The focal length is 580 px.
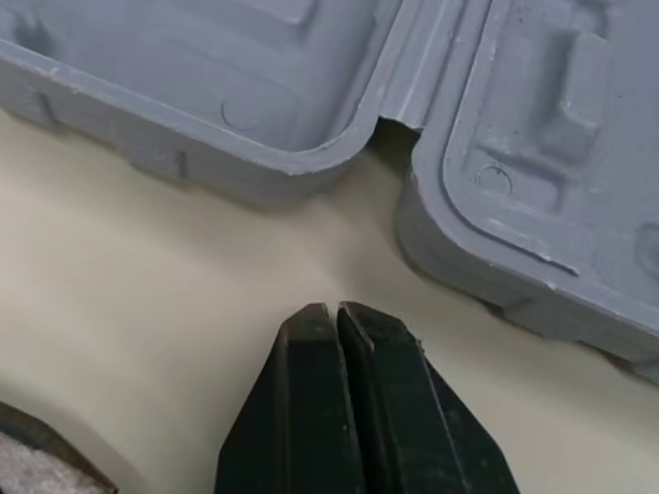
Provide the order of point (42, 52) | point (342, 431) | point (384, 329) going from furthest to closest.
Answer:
point (42, 52) → point (384, 329) → point (342, 431)

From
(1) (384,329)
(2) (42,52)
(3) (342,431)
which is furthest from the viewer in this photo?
(2) (42,52)

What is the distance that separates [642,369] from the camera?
10.4 cm

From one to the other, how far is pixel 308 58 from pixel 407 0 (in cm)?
2.6

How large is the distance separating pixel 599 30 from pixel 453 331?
0.259 ft

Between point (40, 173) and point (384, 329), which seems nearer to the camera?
point (384, 329)

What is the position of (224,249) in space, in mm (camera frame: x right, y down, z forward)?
(-20, 1, 108)

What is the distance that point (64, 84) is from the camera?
0.274 feet

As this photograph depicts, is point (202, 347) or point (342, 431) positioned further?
point (202, 347)

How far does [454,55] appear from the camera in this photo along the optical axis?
0.337 ft

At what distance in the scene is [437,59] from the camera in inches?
4.00

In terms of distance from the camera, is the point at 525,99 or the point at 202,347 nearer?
the point at 202,347

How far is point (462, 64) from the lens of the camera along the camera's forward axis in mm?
103

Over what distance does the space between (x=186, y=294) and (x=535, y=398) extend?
6.6 cm

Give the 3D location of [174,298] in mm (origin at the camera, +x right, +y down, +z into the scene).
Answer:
(-28, 9, 102)

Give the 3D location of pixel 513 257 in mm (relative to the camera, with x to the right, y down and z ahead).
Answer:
(28, 2, 91)

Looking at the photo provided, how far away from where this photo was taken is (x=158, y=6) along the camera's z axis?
121 millimetres

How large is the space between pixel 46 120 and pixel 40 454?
0.186 ft

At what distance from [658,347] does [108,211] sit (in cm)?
9.8

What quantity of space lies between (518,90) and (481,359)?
55mm

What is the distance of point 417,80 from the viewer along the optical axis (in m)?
0.098

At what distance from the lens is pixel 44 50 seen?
0.106 m

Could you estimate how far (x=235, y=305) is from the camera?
0.341ft
